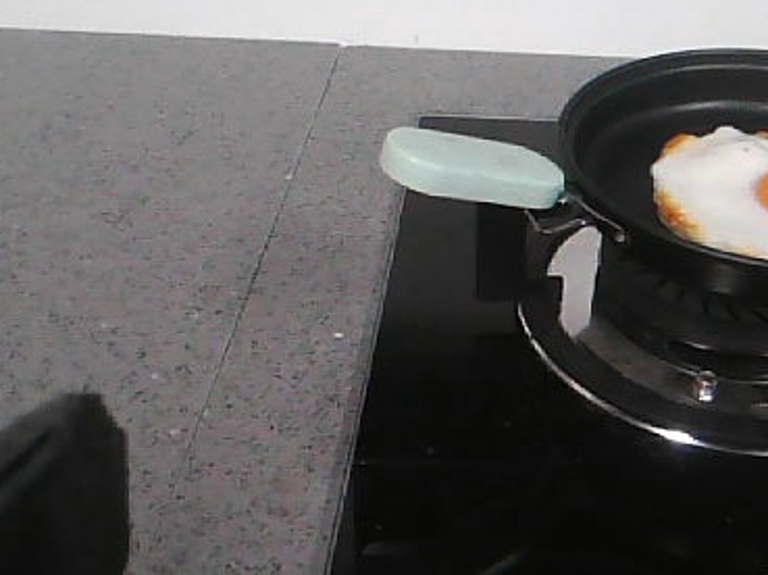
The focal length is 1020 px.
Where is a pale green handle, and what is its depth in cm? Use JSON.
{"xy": [446, 165], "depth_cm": 31.6}
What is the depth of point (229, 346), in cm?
42.3
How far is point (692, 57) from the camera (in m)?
0.458
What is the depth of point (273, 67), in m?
0.640
